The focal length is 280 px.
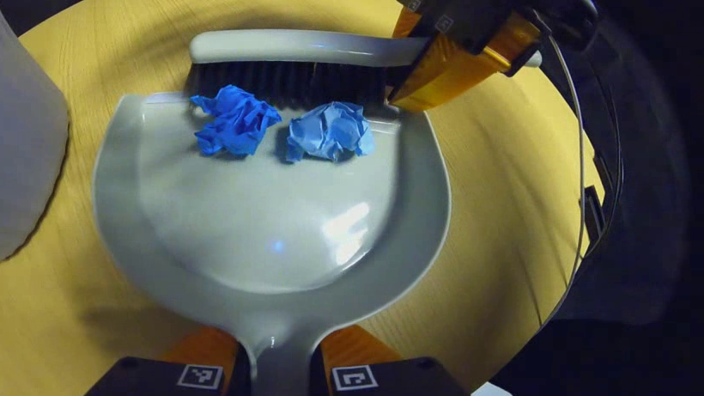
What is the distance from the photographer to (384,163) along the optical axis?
174 mm

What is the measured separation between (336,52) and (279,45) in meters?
0.029

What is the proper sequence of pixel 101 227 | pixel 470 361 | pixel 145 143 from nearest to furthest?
pixel 101 227 < pixel 145 143 < pixel 470 361

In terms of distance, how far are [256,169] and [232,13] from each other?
0.185 meters

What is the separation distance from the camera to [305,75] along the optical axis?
0.153 meters

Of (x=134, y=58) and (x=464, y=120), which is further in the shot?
(x=464, y=120)

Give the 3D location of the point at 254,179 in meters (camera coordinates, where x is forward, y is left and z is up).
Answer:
(0.146, 0.054, 0.012)

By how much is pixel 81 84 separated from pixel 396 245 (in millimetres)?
271

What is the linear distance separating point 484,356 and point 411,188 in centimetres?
19.4

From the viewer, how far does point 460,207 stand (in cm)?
20.6

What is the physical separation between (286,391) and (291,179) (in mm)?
124

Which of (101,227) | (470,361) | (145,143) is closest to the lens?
(101,227)

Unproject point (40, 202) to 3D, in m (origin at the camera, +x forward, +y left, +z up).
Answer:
(0.082, 0.180, 0.001)

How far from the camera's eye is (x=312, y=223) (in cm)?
15.2

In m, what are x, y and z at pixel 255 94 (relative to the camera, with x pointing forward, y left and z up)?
(0.150, 0.055, 0.073)

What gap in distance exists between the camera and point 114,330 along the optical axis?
9.9cm

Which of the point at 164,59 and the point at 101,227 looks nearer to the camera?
the point at 101,227

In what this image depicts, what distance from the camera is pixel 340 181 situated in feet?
0.533

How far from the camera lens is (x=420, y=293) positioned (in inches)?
7.04

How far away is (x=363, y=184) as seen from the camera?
167 millimetres

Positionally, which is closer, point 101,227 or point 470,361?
point 101,227

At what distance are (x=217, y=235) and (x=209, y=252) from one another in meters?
0.012

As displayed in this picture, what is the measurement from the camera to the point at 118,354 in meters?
0.095
